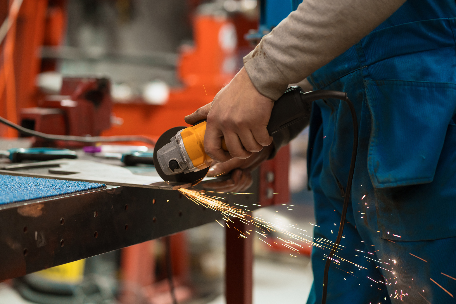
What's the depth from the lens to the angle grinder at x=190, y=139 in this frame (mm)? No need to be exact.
913 mm
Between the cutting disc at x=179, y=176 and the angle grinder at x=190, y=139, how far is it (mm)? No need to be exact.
81 mm
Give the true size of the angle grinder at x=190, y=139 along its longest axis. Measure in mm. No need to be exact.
338 mm
